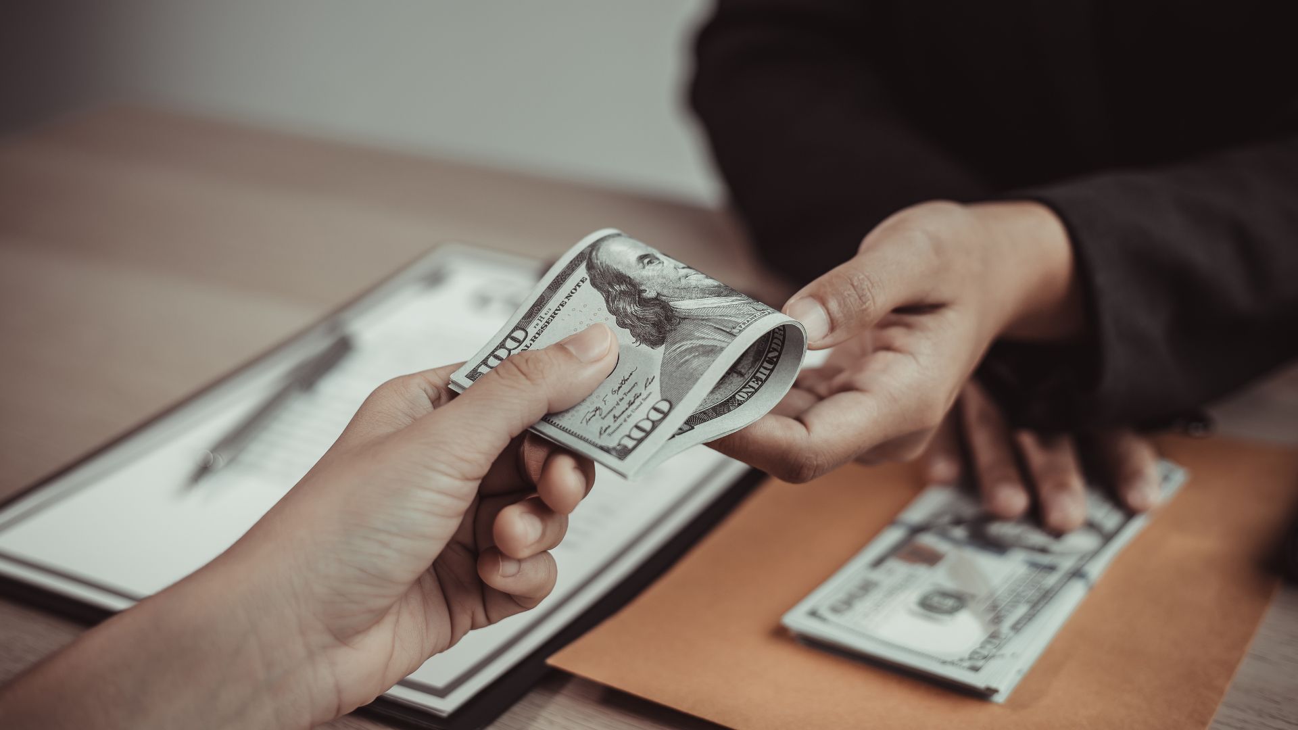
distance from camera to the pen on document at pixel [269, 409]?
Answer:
69.4cm.
